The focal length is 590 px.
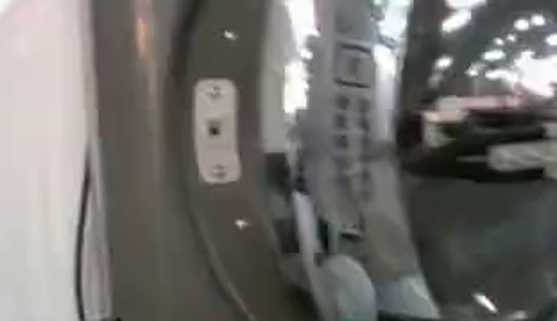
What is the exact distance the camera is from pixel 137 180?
0.461 meters

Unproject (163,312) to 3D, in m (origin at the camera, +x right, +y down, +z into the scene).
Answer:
(-0.092, 0.122, 0.462)

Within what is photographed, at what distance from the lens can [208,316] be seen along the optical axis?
0.474 meters

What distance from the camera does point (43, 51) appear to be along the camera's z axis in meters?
1.175

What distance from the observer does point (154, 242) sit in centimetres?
46.0

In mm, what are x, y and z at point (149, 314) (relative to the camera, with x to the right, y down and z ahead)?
(-104, 124, 462)

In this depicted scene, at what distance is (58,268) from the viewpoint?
1169 mm

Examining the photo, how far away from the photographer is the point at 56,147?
1.179 m

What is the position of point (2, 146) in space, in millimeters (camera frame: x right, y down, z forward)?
(-549, -29, 1135)

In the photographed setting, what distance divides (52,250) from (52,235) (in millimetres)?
29

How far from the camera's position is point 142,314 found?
0.463 meters

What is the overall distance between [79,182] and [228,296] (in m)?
0.809

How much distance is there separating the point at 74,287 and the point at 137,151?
2.714 ft

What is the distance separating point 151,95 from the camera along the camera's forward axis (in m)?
0.455

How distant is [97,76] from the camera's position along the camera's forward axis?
46.7 centimetres
